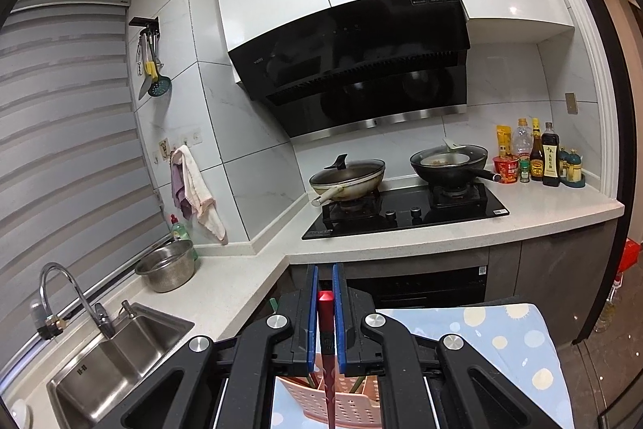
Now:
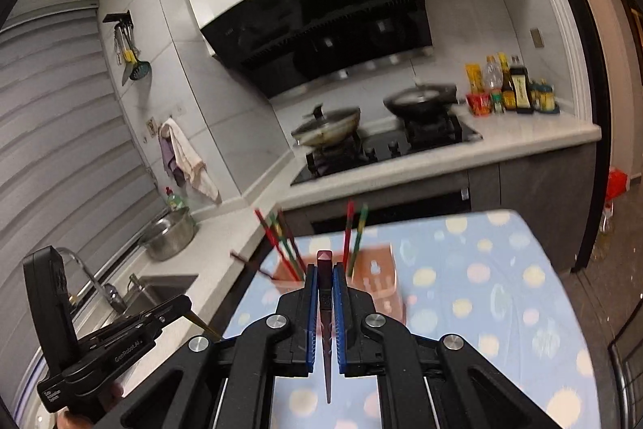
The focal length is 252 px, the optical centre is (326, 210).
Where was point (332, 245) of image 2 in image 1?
hidden
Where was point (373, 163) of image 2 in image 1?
[392, 229]
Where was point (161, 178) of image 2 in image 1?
[168, 204]
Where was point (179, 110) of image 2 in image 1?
[195, 138]
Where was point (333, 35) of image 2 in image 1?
[365, 81]
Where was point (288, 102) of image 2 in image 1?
[311, 144]
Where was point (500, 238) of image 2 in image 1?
[516, 334]
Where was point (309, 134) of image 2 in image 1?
[329, 188]
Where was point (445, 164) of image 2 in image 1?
[468, 240]
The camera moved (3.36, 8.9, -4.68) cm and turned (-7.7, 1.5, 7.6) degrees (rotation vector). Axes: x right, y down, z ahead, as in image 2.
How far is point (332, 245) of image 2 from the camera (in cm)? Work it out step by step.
Match in image 1: hidden, so can't triangulate
Depth by eye ≈ 62.7 cm
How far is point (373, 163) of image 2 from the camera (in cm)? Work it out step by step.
Match in image 1: (392, 229)
Lens distortion: small
With the camera's turn undone = (392, 229) rotated by (7.7, -1.5, -7.6) degrees = (385, 187)
Disparity in y = 187 - 163 = 24 px
Pixels from centre = 187 - 210 = -23 px
Depth = (focal length * move down - pixels from centre * move ahead) / disparity = (252 * 8.9 - (-23) * (-4.68)) / 24 = (2242.8 - 107.64) / 24 = 2135.16 / 24 = 89.0 cm
